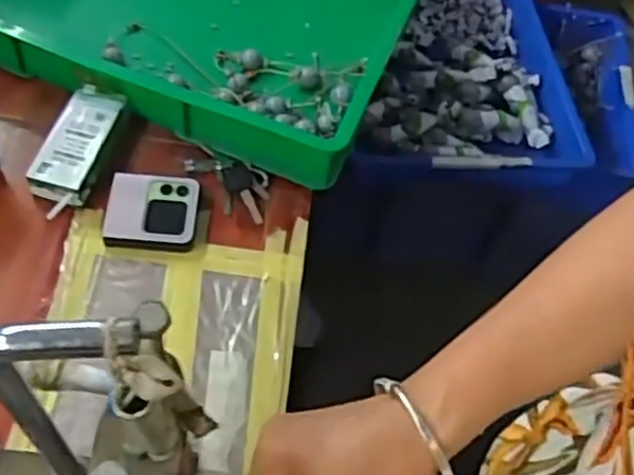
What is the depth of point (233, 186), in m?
0.711
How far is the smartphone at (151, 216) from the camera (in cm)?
68.4
